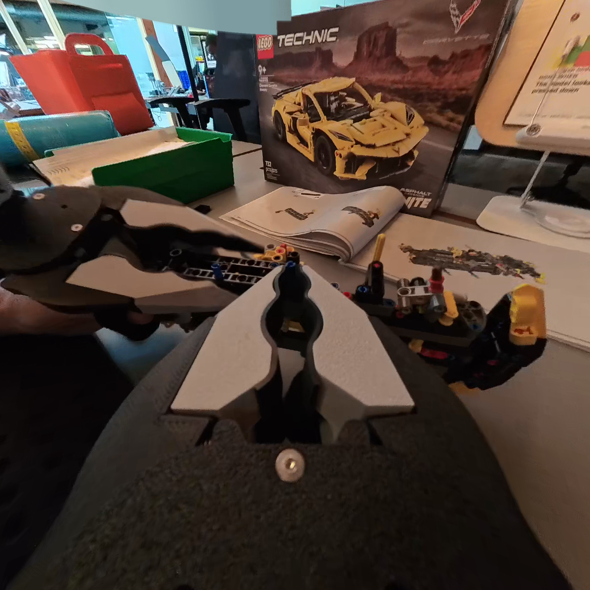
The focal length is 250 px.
Do you think the green bin at x=166, y=166 or the printed sheet at x=478, y=265 is closer to the camera?

That would be the printed sheet.

I need to know which of pixel x=532, y=438 and the chassis at x=424, y=306 is farther from the camera.

The farther one is pixel x=532, y=438.

Report the depth value at pixel x=517, y=181. I need it in centimetres.

About 223 centimetres.

How far back from the lens is pixel x=371, y=276? I need it in centimetres.

It's 15 centimetres away.

Using depth, how far is pixel x=371, y=276 from the chassis at x=424, y=306? I need it in centimetres.

It's about 3 centimetres.

Report the depth difference of pixel x=390, y=100 with respect to pixel x=503, y=124. I need it in centimetres.

Depth difference is 5 centimetres.

What is the direct line distance between pixel x=494, y=75 and the green bin at x=166, y=166? I need it in centimetres.

It comes to 50 centimetres.

depth of pixel x=85, y=367
I need it in centimetres.

I'd say 21 centimetres.

